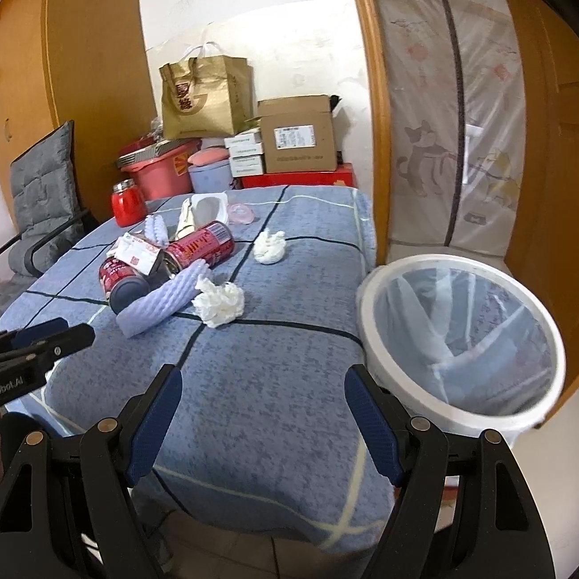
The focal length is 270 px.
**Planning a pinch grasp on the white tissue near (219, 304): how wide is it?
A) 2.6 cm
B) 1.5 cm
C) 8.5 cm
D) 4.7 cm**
D)

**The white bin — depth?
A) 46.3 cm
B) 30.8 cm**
B)

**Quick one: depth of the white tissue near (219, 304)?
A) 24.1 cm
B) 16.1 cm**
A)

